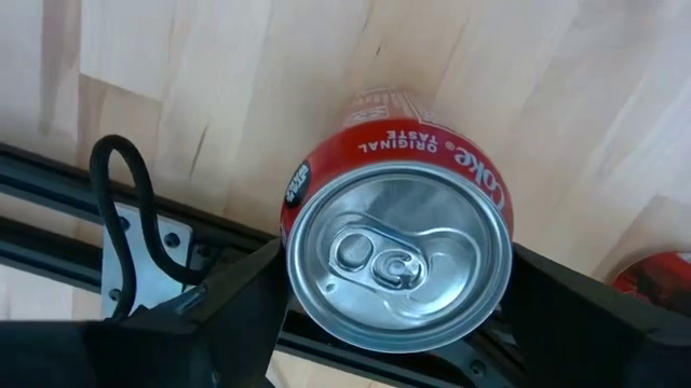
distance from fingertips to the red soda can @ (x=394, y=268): 0.023 m.
